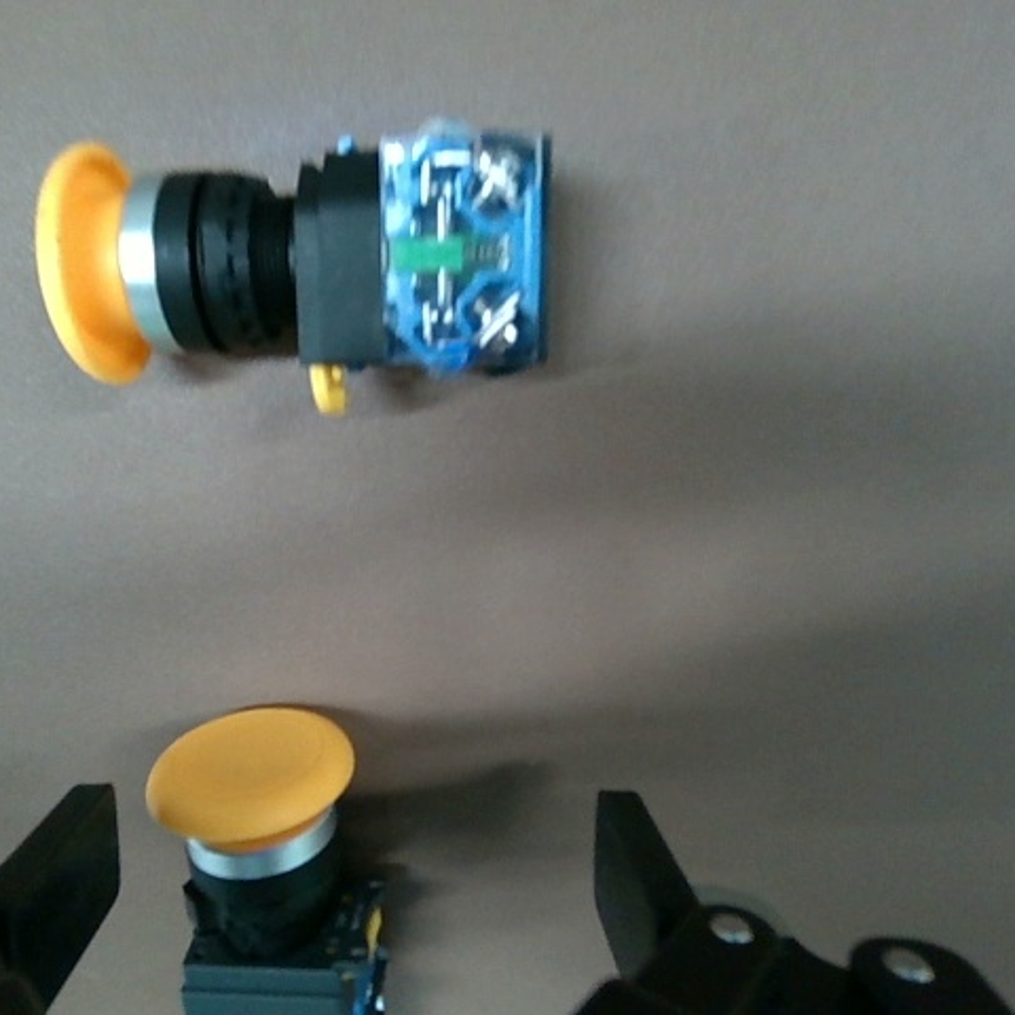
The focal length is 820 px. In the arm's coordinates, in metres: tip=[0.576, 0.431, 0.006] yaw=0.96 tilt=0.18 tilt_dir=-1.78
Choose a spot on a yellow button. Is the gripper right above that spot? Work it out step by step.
Yellow button: pixel (254, 836)
Spot straight below the gripper: (374, 782)
Offset right in the picture ≈ -0.016 m
Offset up in the picture ≈ 0.005 m (measured parallel to the ground, though from here the point appears below the landing spot)
Picture right, in the arm's axes = (cos(yaw), sin(yaw)) = (cos(0.96), sin(0.96)) = (0.574, 0.819)
Picture up, in the arm's axes = (-sin(yaw), cos(yaw)) = (-0.819, 0.574)
Move = offset right × picture right + offset up × picture up = -0.016 × (0.574, 0.819) + 0.005 × (-0.819, 0.574) = (-0.013, -0.010) m
Goal = tip + move = (0.576, 0.431) + (-0.013, -0.010) = (0.563, 0.421) m
Distance to move = √((-0.013)² + (-0.010)²) = 0.016 m
Lined up (within 0.02 m)? 0.016 < 0.02, so yes
